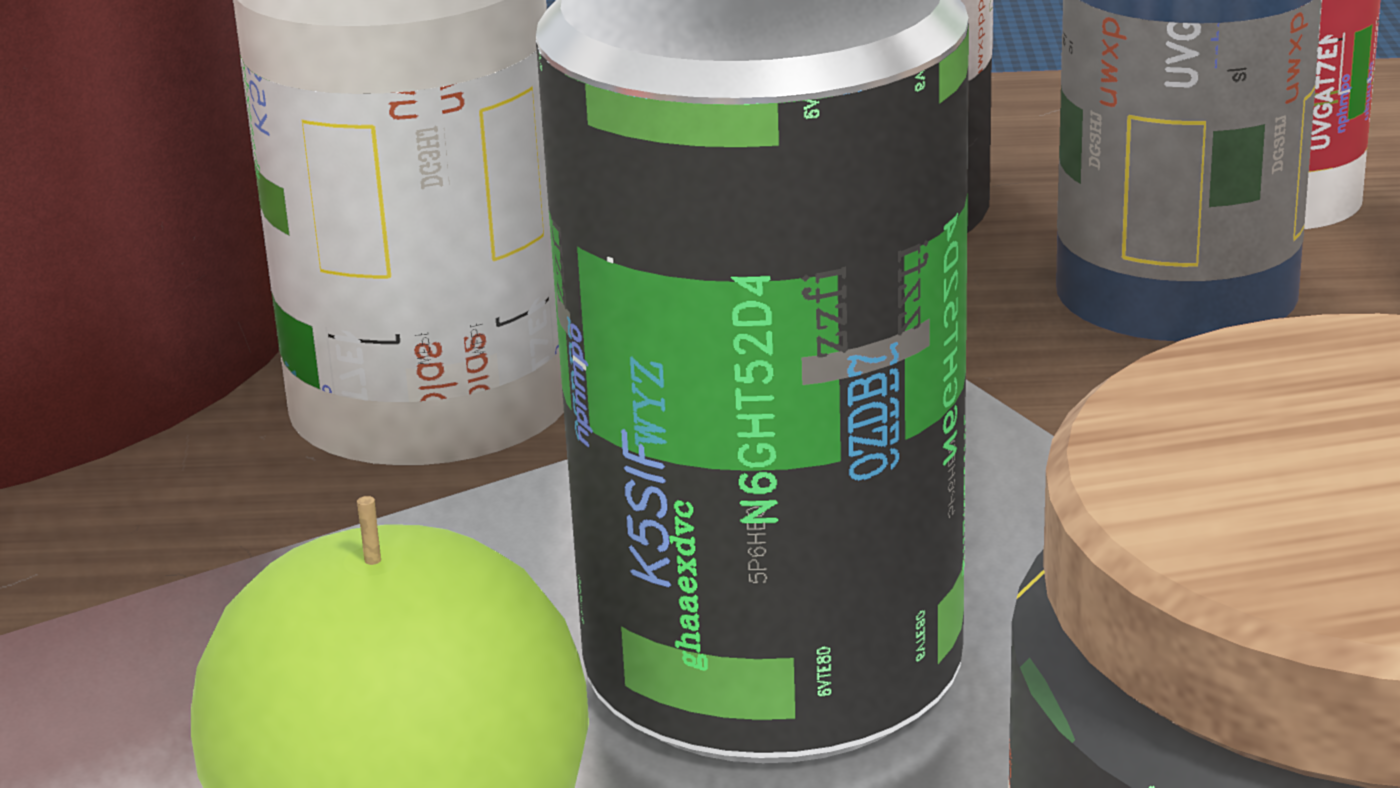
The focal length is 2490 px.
The can at pixel (x=762, y=360) — depth in centimeters? 37.2 cm
Please verify whether the lens is less than 20 cm from the spot at (x=35, y=77). no
Which is at less depth: the spot at (x=390, y=225) or the spot at (x=1396, y=503)? the spot at (x=1396, y=503)
Please report how much more distance separates the camera from the spot at (x=526, y=459) than from the spot at (x=453, y=611). (Unit: centimeters) 16.4 cm
Give the depth of the spot at (x=1137, y=715) relative to the camera. (Unit: centimeters) 23.3 cm
What's the depth to the spot at (x=294, y=138) in centimeters? 49.5 cm
